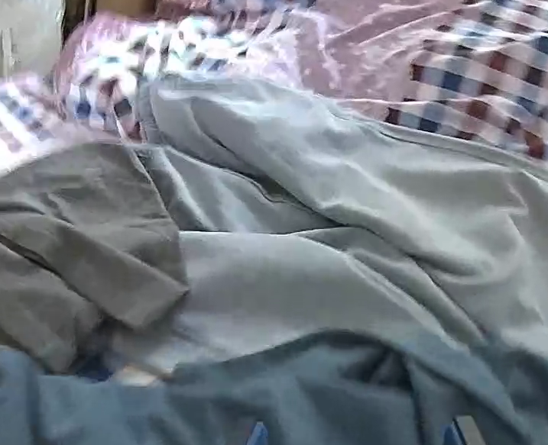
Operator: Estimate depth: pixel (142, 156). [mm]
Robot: 452
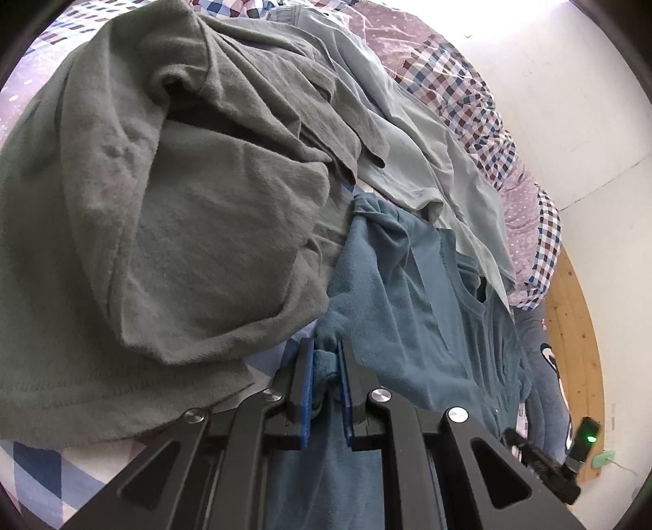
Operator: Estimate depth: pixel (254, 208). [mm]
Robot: 90
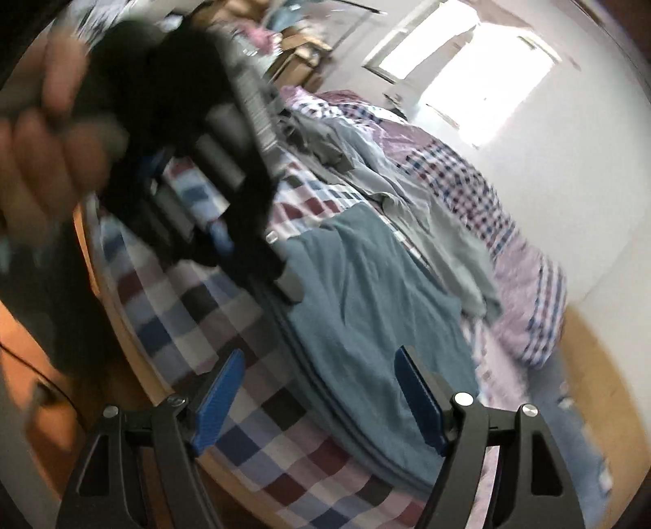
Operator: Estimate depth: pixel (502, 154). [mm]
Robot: 1015
